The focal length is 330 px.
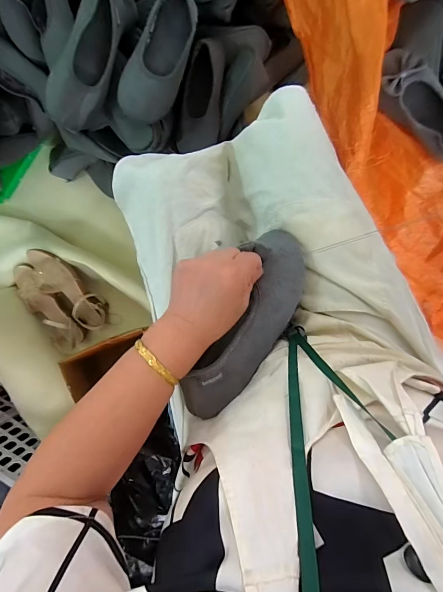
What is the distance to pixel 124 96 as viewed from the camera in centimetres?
58.7

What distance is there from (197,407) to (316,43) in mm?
658

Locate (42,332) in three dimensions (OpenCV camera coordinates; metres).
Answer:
(-0.473, 0.097, 0.869)

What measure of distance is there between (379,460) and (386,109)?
692mm

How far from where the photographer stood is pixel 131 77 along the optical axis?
0.583 metres

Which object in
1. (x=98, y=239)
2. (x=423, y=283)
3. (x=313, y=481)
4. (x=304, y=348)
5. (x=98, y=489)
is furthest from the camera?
(x=98, y=239)

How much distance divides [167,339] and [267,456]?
141 mm

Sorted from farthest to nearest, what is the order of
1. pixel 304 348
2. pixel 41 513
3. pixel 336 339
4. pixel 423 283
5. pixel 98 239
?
pixel 98 239
pixel 423 283
pixel 336 339
pixel 304 348
pixel 41 513

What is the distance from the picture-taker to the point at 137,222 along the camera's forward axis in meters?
0.455

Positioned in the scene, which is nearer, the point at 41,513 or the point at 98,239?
the point at 41,513

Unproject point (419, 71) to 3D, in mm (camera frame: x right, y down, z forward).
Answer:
(368, -417, 624)

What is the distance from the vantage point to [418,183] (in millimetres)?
693

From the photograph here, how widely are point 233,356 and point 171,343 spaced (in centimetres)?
7.8

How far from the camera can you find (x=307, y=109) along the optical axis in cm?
42.7

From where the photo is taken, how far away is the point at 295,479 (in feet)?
0.699

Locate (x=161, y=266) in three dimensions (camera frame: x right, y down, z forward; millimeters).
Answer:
(-78, -37, 429)

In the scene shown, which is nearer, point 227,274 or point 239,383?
point 227,274

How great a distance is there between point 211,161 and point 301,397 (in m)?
0.349

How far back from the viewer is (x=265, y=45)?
0.730 meters

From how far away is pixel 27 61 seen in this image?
2.132ft

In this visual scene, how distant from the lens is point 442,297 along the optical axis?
2.578 feet

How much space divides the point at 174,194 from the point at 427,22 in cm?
66.8

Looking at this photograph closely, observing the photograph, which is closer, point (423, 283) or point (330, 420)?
point (330, 420)
